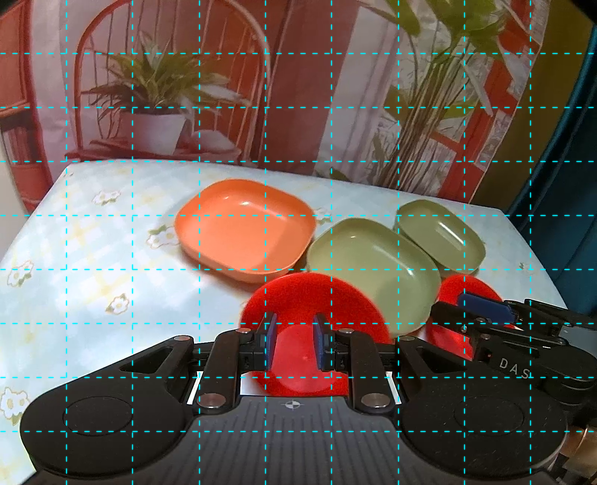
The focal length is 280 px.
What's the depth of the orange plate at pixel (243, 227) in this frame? It's 33.4 cm away.
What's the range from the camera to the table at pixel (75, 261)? It's 25.2 cm away.
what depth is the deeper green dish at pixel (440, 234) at Its depth is about 40.7 cm.
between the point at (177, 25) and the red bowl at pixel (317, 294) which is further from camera I'd go with the point at (177, 25).
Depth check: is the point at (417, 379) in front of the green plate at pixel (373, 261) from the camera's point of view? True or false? true
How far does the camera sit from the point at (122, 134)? It's roughly 45.4 cm from the lens.
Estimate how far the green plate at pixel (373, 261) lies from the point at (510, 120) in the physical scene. Roughly 48.6 cm in a straight line.
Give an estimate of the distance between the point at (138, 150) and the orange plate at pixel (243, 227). It comes to 34.5 cm.
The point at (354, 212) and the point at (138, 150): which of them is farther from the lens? I'd go with the point at (138, 150).
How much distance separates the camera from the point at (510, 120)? Close to 41.7 cm.
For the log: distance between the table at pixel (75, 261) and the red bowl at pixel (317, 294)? About 27.6 cm apart.
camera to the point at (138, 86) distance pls 38.9 cm, roughly.
